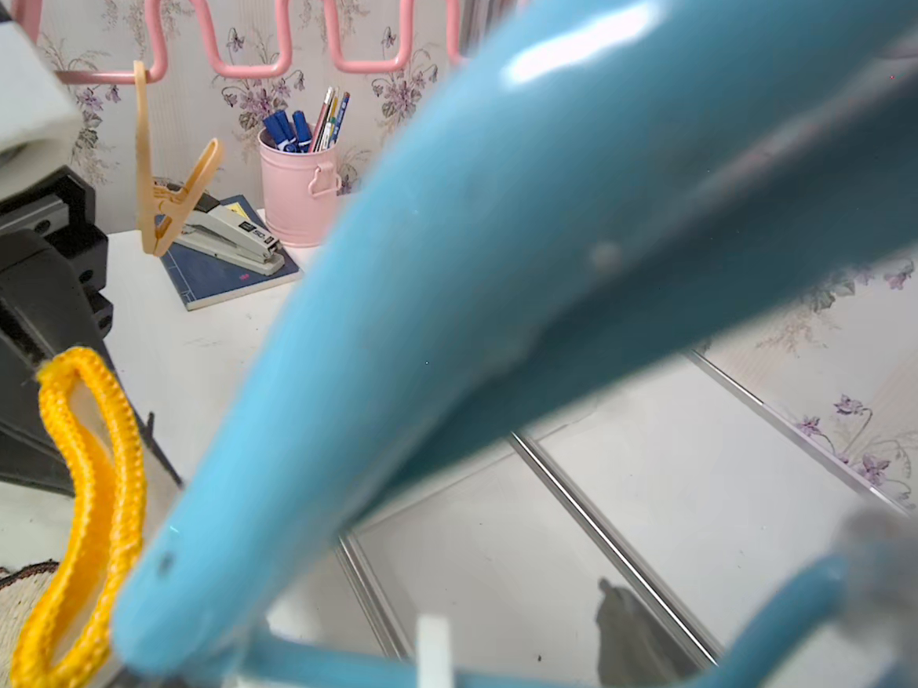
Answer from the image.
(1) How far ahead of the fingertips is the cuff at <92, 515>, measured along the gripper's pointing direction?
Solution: Around 16 mm forward.
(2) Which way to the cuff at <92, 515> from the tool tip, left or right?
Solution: That's left.
